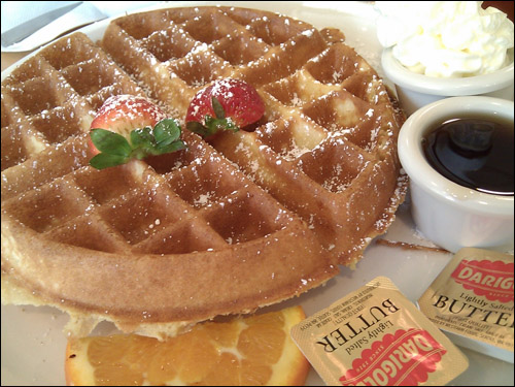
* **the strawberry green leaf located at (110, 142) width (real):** 0.7cm.
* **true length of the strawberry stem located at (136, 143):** 3.3cm.
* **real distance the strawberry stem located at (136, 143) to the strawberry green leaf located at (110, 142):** 0.9cm.
